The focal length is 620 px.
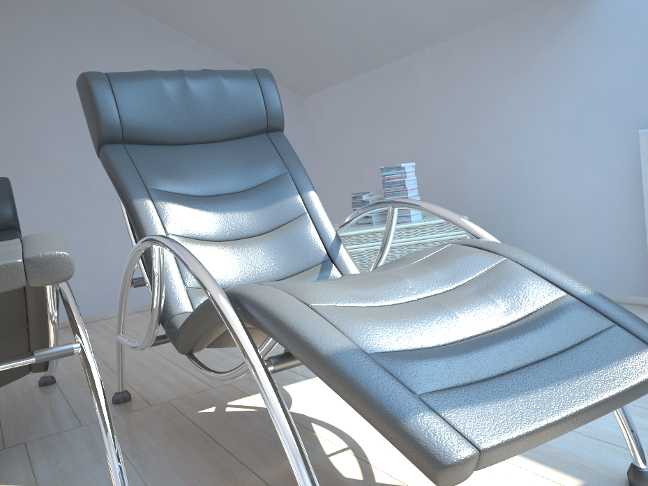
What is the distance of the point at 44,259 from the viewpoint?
96cm

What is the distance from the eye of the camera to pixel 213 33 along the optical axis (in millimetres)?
4556

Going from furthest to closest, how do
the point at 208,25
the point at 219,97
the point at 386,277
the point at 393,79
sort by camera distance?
the point at 208,25
the point at 393,79
the point at 219,97
the point at 386,277

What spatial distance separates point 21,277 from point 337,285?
61 centimetres

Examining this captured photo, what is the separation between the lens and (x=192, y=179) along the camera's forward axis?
2.20 metres

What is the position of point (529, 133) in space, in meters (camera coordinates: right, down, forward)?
(1.09, -0.58, 3.27)

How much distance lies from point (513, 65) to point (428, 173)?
37.1 inches

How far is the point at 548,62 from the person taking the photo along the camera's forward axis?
10.2 feet

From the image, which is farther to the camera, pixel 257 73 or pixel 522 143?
pixel 522 143

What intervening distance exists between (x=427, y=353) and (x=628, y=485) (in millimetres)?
655

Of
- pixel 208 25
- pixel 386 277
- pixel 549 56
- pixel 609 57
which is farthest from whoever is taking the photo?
pixel 208 25

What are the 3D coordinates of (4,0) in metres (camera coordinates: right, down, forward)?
(-2.11, -1.60, 4.14)

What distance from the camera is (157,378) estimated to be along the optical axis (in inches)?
107

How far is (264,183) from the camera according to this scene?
2.29 metres

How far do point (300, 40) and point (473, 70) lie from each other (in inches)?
51.4

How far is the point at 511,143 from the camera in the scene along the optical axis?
338 cm

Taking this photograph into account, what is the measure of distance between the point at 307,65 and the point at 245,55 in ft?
1.73

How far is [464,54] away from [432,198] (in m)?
0.93

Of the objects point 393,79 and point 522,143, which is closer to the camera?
point 522,143

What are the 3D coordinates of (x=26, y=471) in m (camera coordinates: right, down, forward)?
(-0.90, 0.69, 1.88)

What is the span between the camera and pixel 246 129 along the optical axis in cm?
241

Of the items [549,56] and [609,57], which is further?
[549,56]

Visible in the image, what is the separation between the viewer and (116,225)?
14.8 ft
